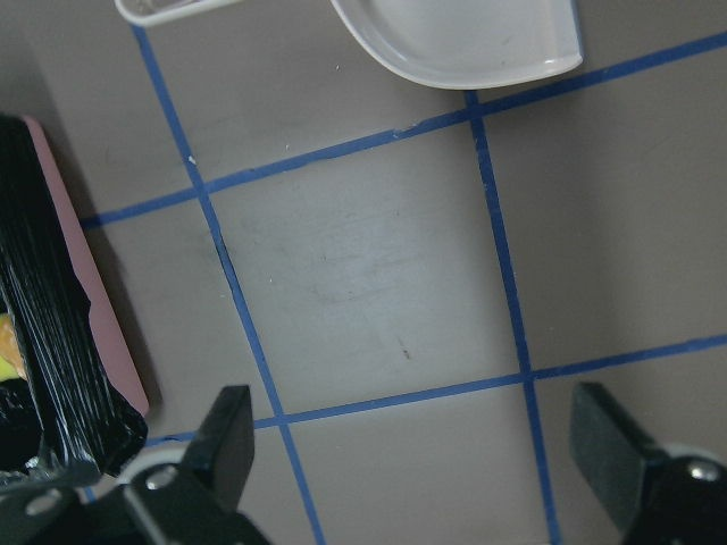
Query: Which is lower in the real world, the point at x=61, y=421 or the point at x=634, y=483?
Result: point at x=61, y=421
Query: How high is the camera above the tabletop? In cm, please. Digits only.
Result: 43.8
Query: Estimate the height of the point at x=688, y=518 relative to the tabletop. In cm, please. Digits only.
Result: 36.1
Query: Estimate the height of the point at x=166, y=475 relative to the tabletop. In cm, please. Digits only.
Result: 36.2
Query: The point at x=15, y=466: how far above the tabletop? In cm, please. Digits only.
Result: 7.3
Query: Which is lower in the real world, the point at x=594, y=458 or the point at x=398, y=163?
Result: point at x=398, y=163
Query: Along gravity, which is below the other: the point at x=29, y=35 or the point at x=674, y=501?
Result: point at x=29, y=35
